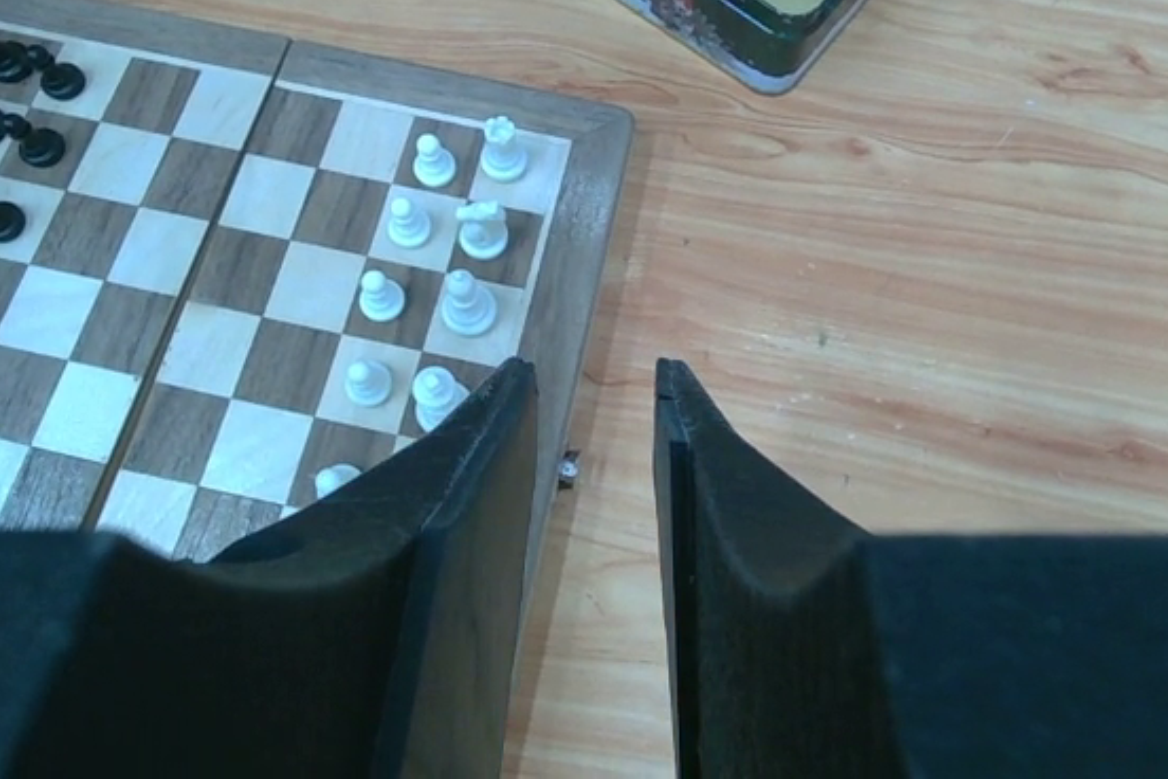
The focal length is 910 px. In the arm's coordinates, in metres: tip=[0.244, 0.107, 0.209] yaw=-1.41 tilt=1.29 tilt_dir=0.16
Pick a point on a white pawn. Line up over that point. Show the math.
White pawn: at (436, 166)
Going straight down, the gripper lands at: (602, 543)
Offset right in the picture ≈ -0.065 m
Offset up in the picture ≈ 0.132 m
Picture right, in the arm's axes = (cos(yaw), sin(yaw)) = (cos(-1.41), sin(-1.41)) = (0.160, -0.987)
Picture up, in the arm's axes = (-sin(yaw), cos(yaw)) = (0.987, 0.160)
Move = offset right · picture right + offset up · picture up = -0.065 · (0.160, -0.987) + 0.132 · (0.987, 0.160) = (0.120, 0.085) m
New position = tip + move = (0.244, 0.107) + (0.120, 0.085) = (0.364, 0.192) m
Length of the move = √(0.120² + 0.085²) = 0.147 m
Lined up already (within 0.02 m)? 0.147 ≥ 0.02, so no
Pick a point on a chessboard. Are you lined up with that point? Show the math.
Chessboard: at (187, 371)
Going straight down, the gripper lands at: (602, 543)
Offset right in the picture ≈ -0.147 m
Offset up in the picture ≈ 0.052 m
Picture right, in the arm's axes = (cos(yaw), sin(yaw)) = (cos(-1.41), sin(-1.41)) = (0.160, -0.987)
Picture up, in the arm's axes = (-sin(yaw), cos(yaw)) = (0.987, 0.160)
Move = offset right · picture right + offset up · picture up = -0.147 · (0.160, -0.987) + 0.052 · (0.987, 0.160) = (0.028, 0.153) m
New position = tip + move = (0.244, 0.107) + (0.028, 0.153) = (0.272, 0.260) m
Length of the move = √(0.028² + 0.153²) = 0.156 m
Lined up (within 0.02 m)? 0.156 ≥ 0.02, so no
